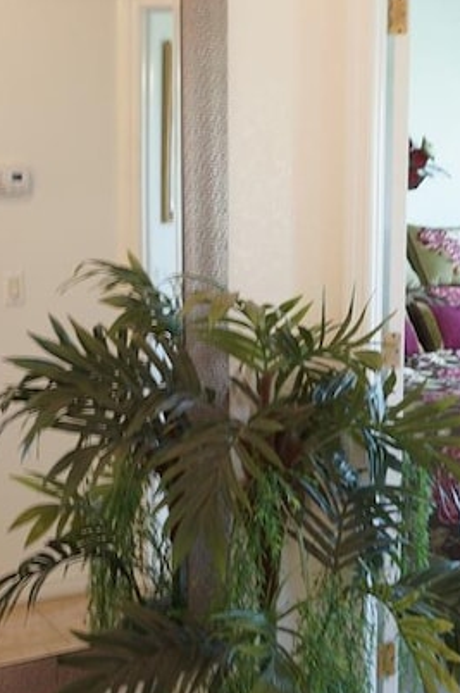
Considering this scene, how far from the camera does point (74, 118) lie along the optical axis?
232 cm

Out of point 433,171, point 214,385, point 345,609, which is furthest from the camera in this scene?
point 433,171

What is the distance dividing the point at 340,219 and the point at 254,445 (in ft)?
2.50

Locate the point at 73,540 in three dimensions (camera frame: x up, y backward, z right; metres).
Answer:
(-0.36, -2.13, -0.29)

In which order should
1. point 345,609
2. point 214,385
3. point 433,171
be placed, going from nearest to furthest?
point 345,609
point 214,385
point 433,171

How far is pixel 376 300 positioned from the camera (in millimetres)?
2572

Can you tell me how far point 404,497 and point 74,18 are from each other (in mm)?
1130

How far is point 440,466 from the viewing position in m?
2.03

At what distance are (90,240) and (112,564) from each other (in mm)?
650

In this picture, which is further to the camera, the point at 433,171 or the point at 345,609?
the point at 433,171

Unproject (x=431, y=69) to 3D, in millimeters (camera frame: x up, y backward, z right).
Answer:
(1407, -5857, 1029)

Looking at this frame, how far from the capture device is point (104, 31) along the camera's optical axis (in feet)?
7.65

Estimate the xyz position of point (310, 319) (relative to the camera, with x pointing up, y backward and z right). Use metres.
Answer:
(0.06, -2.57, 0.18)

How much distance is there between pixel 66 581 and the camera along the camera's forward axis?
2.33m

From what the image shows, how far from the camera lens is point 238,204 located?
2463mm

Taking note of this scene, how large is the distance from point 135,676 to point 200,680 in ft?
0.39

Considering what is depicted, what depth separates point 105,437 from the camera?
1996mm

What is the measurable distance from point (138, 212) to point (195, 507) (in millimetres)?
773

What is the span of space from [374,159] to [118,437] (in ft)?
3.02

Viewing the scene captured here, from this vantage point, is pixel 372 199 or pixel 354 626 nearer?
pixel 354 626

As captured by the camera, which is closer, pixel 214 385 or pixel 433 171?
pixel 214 385

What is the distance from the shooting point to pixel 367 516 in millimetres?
2061

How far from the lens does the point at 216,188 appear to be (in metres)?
2.41
